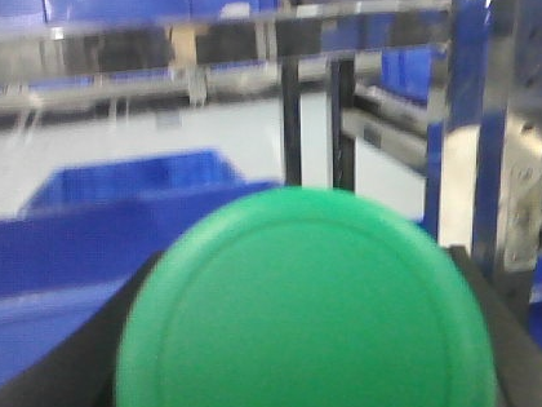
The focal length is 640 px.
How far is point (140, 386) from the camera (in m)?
0.072
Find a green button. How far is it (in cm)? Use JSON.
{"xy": [303, 332], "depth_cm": 7.4}
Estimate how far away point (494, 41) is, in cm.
64.4
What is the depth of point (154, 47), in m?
0.498
